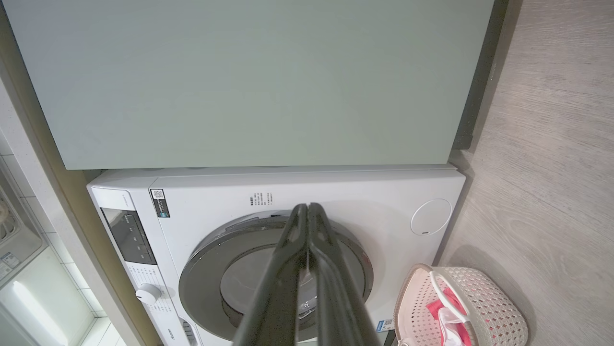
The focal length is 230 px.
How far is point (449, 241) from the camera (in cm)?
68.1
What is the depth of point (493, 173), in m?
0.532
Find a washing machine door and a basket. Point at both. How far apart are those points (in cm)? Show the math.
Washing machine door: pixel (202, 271), depth ~ 54.5 cm
Basket: pixel (494, 312), depth ~ 44.4 cm
Difference in the image plane ~ 61.3 cm
Depth difference = 54.5 - 44.4 = 10.1 cm
Total distance = sqrt(difference in the image plane**2 + depth difference**2) = sqrt(61.3**2 + 10.1**2) = 62.1 cm
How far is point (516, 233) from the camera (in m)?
0.479
